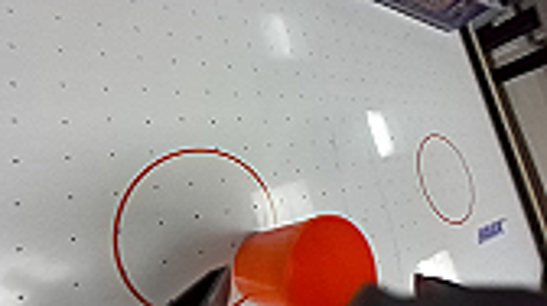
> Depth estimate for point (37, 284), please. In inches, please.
About 6.7 in
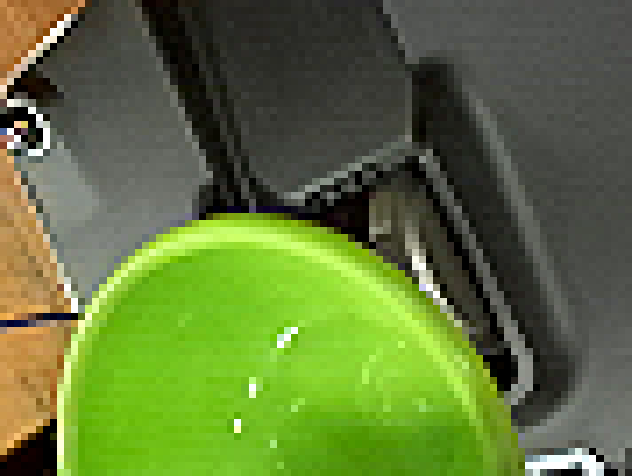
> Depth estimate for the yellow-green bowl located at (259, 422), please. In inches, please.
About 6.5 in
